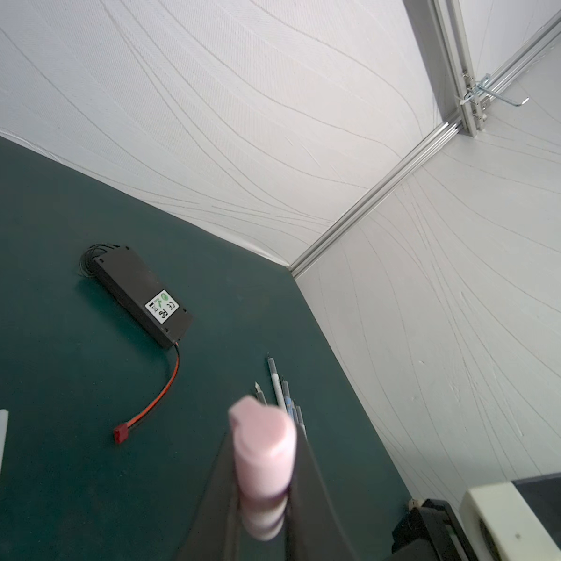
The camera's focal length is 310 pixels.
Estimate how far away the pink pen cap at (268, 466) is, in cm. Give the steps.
True size ≈ 1.3 cm
Edge pixels: (235, 470), (294, 463)
Apparent size = √((294 − 235)² + (470 − 463)²) = 59 px
Depth = focal length × true size ÷ apparent size = 310 × 1.3 ÷ 59 = 6.8 cm
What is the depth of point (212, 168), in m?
0.621
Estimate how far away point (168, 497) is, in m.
0.300
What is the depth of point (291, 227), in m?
0.847
